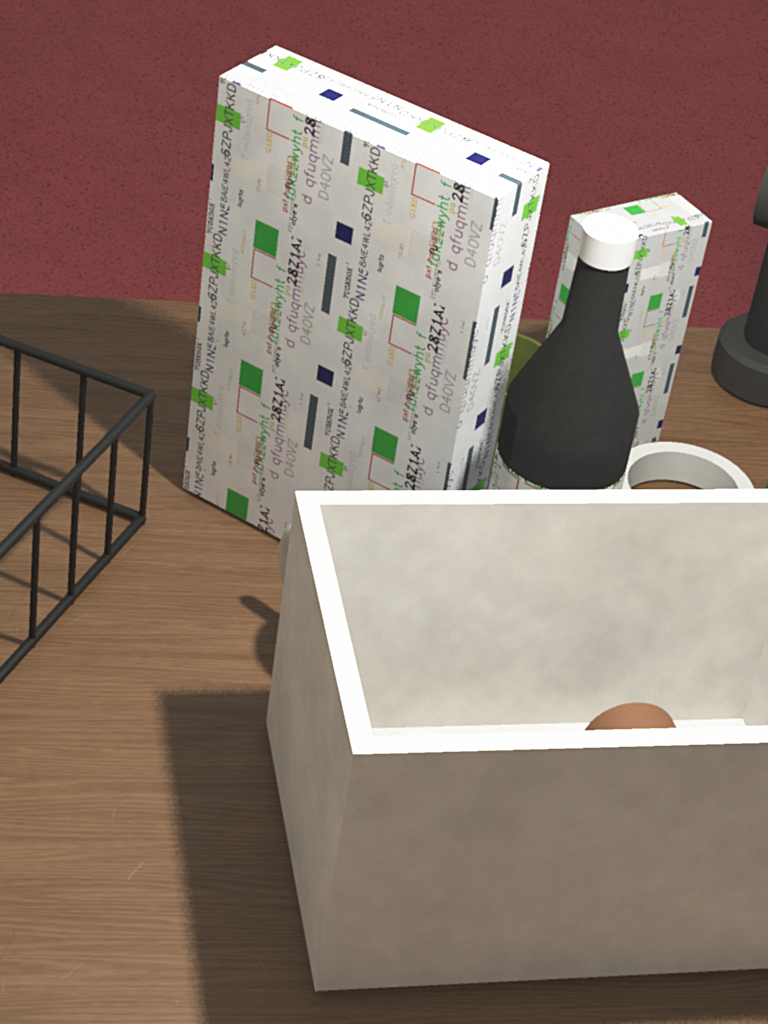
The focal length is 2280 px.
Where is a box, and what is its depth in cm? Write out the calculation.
Pixel: (351, 293)
Edge pixels: (202, 277), (515, 337)
Apparent size = √((515 − 202)² + (337 − 277)²) = 319 px
Actual size ≈ 19.8 cm
Depth = focal length × actual size ÷ apparent size = 2280 × 19.8 ÷ 319 = 141.5 cm
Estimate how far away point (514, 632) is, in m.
1.302
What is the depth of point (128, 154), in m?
3.302
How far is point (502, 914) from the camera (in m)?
1.163
